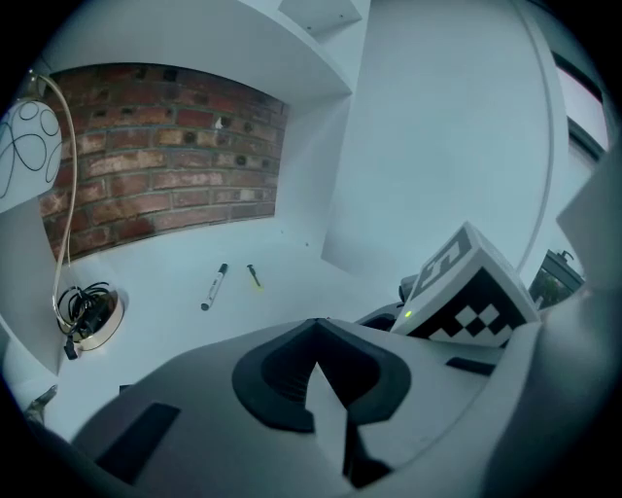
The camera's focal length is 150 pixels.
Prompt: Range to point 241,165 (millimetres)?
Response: 442 mm

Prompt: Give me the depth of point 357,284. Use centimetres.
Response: 40.0 cm

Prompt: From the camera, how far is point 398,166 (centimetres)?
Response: 45.6 cm

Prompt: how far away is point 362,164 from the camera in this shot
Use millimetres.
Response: 534 mm

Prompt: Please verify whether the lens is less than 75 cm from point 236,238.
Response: yep

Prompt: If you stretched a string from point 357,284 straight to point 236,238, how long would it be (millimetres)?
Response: 405 mm

